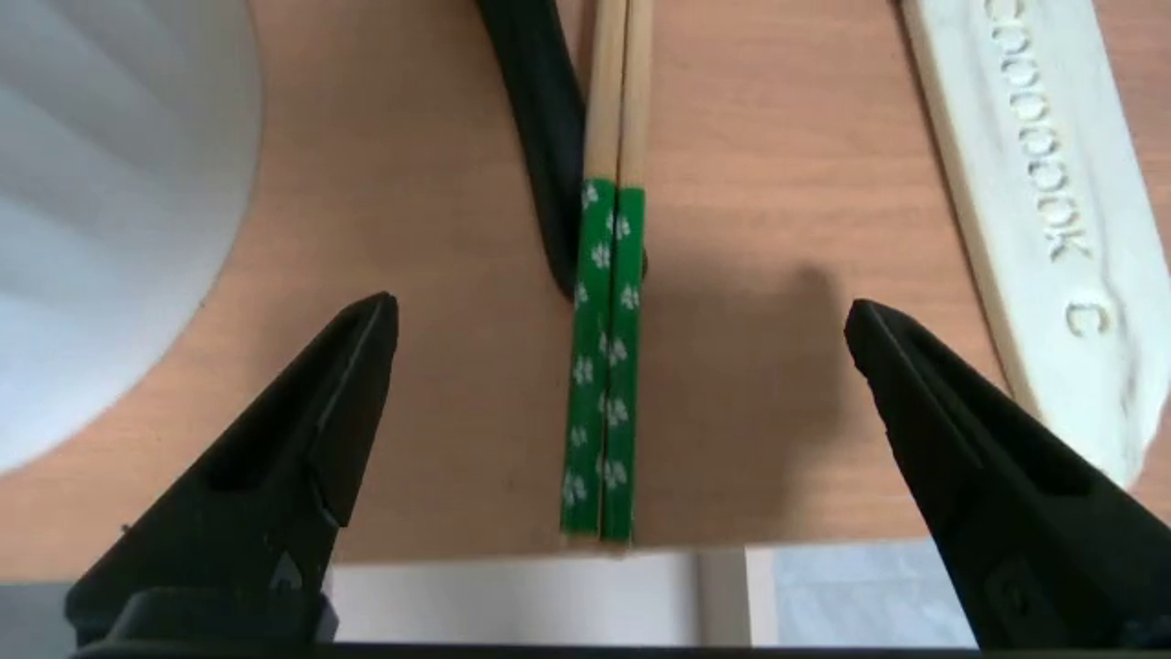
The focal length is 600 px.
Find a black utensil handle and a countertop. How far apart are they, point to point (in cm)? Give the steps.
Black utensil handle: pixel (533, 165), depth ≈ 14.3 cm
Countertop: pixel (787, 440), depth ≈ 14.2 cm
Difference in the image plane ≈ 8.9 cm
Depth difference = 14.3 − 14.2 = 0.1 cm
Straight-line distance = √(difference in the image plane² + depth difference²) = √(8.9² + 0.1²) = 8.9 cm
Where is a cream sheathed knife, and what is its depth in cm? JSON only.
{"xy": [1025, 238], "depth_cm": 14.3}
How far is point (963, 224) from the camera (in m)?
0.148
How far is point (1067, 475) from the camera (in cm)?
8.2
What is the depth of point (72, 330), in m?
0.126
